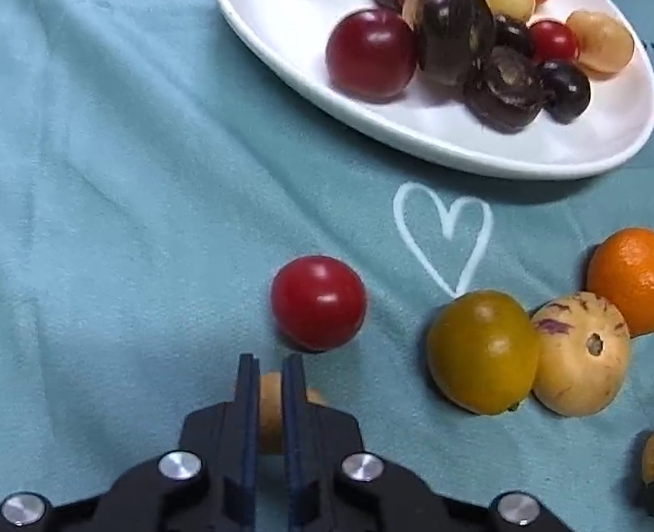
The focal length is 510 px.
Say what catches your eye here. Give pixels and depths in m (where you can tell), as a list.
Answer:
- red tomato (317, 302): 0.153 m
- pale striped melon (579, 355): 0.158 m
- orange (635, 279): 0.173 m
- yellow-green tomato (482, 350): 0.150 m
- small brown fruit (268, 411)

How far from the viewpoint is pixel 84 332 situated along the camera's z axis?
0.501ft

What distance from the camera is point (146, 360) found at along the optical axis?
0.15 metres

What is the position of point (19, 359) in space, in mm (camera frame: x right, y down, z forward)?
(-101, 33, 144)

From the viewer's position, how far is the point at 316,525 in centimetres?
6.9

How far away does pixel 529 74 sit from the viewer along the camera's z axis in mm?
210

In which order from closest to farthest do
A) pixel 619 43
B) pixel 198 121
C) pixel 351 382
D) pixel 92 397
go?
1. pixel 92 397
2. pixel 351 382
3. pixel 198 121
4. pixel 619 43

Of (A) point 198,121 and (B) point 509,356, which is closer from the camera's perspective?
(B) point 509,356

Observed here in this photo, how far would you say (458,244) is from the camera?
0.632ft

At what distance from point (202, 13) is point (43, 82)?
0.09 m

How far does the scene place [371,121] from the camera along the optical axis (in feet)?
0.56

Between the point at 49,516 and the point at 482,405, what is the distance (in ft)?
0.43

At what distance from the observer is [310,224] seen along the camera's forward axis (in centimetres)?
18.4

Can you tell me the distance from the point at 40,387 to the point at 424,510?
0.427 feet

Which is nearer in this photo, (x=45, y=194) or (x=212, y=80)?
(x=45, y=194)

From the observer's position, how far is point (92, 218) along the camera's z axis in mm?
170

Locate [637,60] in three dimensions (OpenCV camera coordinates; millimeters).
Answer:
(188, -116, 239)

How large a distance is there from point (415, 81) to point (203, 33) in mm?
104
